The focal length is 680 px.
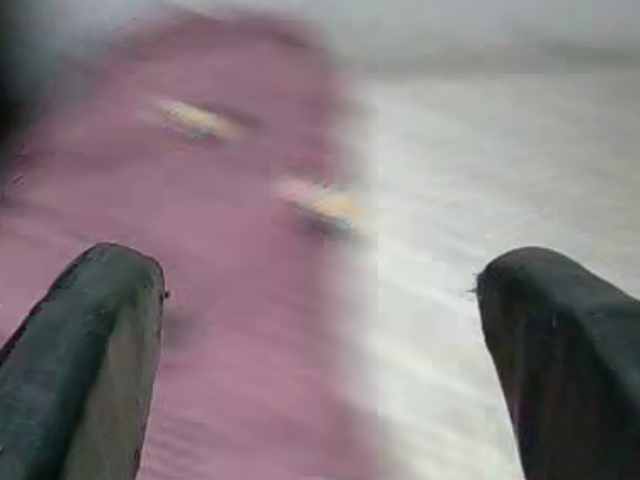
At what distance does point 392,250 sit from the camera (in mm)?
764

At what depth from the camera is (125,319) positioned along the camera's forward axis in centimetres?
7.9

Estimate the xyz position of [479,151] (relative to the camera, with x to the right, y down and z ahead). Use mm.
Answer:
(214, -120, 943)

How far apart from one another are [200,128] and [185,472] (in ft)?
1.994

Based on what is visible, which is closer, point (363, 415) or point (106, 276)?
point (106, 276)

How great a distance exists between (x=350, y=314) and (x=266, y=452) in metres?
0.206

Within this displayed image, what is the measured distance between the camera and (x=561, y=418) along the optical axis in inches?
3.19

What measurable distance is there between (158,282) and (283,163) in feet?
2.565

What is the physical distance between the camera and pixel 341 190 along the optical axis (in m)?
0.871

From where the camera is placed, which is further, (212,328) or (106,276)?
(212,328)

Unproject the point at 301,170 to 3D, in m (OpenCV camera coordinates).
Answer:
(-0.024, -0.088, 0.862)

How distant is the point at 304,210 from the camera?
784mm

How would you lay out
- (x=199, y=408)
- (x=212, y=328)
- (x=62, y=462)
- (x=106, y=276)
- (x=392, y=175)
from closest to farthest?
(x=62, y=462) → (x=106, y=276) → (x=199, y=408) → (x=212, y=328) → (x=392, y=175)

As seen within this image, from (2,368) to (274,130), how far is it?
918 millimetres

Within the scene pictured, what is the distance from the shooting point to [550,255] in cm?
9.9

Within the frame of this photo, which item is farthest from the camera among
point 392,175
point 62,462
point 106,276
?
point 392,175

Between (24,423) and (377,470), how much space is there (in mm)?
469

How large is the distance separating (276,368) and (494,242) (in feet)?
1.043

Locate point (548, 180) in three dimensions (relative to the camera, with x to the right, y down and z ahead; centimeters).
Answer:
(28.2, -7.4, 87.1)

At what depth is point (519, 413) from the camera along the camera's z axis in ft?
0.312

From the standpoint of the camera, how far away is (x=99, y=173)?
35.44 inches

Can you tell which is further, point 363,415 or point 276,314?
point 276,314

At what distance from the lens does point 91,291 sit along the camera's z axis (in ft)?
0.262
